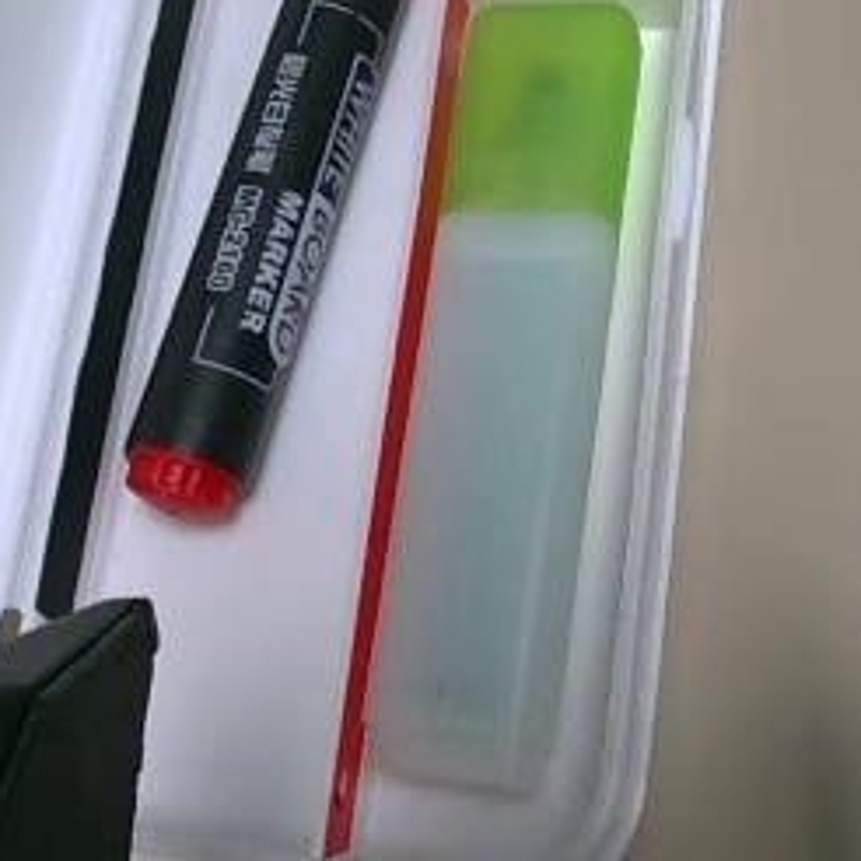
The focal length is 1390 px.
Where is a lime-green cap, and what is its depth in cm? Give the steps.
Location: (551, 71)
Opposite edges: (458, 102), (636, 113)
Span in pixels = √((636 - 458)² + (113 - 102)²) = 178 px
Actual span ≈ 2.6 cm
Distance from the camera = focal length × actual span / span in pixels = 1390 × 2.6 / 178 = 20.3 cm
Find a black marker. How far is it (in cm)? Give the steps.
Location: (271, 229)
Opposite edges: (239, 127), (352, 166)
Span in pixels = √((352 - 239)² + (166 - 127)²) = 120 px
Actual span ≈ 1.7 cm
Distance from the camera = focal length × actual span / span in pixels = 1390 × 1.7 / 120 = 19.7 cm
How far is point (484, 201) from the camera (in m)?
0.196
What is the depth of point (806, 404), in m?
0.192
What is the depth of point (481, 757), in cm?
18.0
